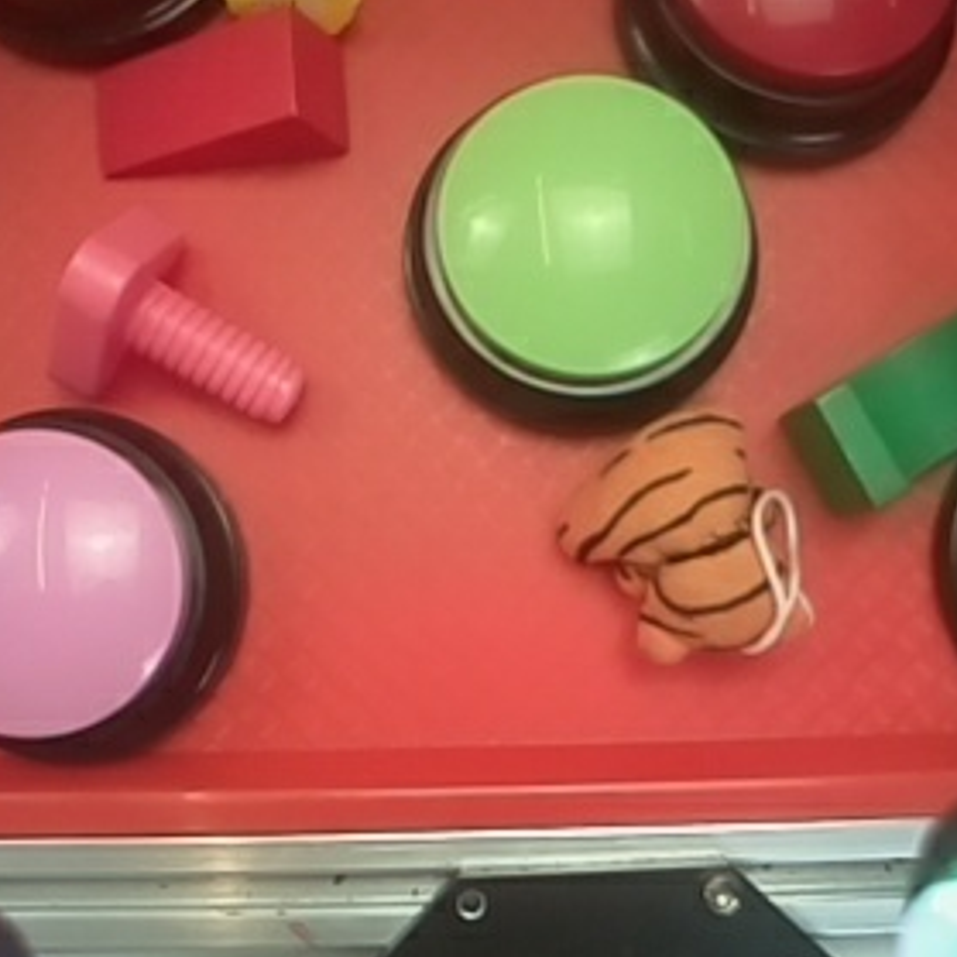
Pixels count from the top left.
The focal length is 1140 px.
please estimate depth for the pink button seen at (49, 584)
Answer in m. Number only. 0.252
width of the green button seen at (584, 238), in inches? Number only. 3.0
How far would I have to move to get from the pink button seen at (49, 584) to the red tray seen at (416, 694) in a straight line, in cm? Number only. 9.0
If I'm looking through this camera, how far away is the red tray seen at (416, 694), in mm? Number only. 283
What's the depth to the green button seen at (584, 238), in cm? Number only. 25.3
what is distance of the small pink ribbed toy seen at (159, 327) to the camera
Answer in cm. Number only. 26.2
